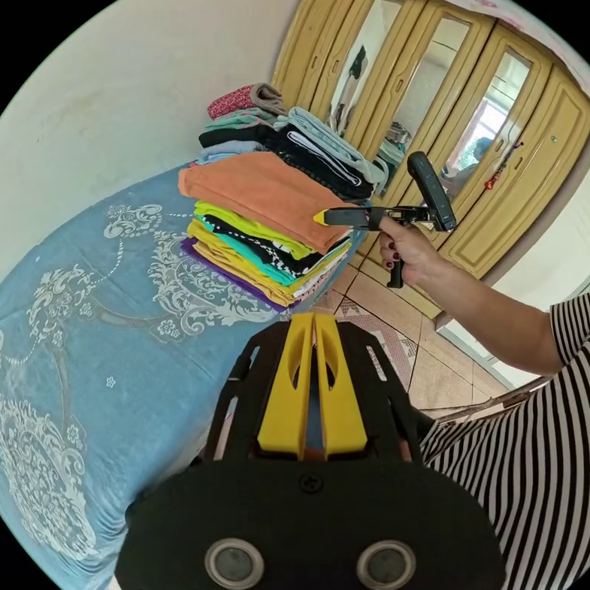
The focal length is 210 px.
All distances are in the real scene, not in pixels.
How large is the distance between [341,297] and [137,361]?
149.4 cm

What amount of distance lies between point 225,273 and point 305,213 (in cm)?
32.2

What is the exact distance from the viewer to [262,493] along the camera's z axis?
3.9 centimetres

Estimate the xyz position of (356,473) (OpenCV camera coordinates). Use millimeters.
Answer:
(16, 48, 42)

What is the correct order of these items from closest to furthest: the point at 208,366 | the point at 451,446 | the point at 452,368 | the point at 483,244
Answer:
the point at 451,446
the point at 208,366
the point at 483,244
the point at 452,368

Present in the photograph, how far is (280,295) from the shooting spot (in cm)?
60.6

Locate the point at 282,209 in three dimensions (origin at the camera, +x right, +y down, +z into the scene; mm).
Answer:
(-31, -210, 502)

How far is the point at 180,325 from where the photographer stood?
0.524 meters

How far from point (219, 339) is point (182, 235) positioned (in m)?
0.487

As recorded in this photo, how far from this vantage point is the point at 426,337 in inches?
65.04

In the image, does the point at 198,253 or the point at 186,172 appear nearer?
the point at 186,172

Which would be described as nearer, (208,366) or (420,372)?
(208,366)

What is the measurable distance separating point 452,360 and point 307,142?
6.696 feet

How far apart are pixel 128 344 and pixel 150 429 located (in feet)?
0.758

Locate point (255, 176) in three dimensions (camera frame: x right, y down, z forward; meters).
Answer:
(-0.120, -0.357, 0.585)

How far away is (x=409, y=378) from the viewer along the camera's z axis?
1.330 m

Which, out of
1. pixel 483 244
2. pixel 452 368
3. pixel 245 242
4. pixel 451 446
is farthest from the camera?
pixel 452 368

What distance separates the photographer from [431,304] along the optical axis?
1.738m

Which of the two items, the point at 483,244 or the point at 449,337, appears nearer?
the point at 483,244

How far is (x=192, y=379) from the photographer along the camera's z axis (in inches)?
17.36

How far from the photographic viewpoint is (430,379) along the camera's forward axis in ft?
4.464

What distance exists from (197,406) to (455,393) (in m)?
1.918

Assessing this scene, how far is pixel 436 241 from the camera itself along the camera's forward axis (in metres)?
1.411
